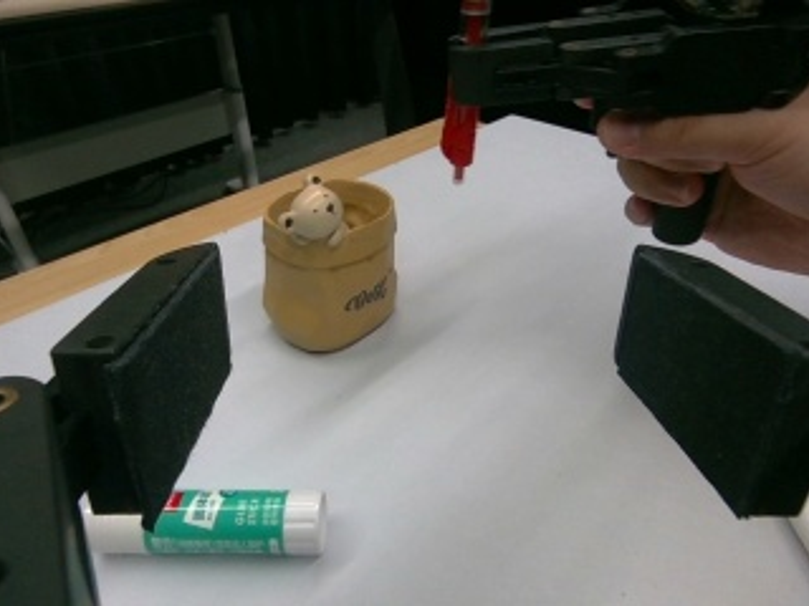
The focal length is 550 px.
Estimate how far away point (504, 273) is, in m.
0.392
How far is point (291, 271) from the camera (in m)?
0.302
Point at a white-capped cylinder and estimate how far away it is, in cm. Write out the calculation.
Pixel: (266, 523)
Opposite edges: (204, 491), (204, 551)
Size in the image = 551 - 491 = 60 px
True size: about 2.3 cm
Distance from the camera = focal length * true size / size in the image = 550 * 2.3 / 60 = 21.1 cm
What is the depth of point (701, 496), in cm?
24.3
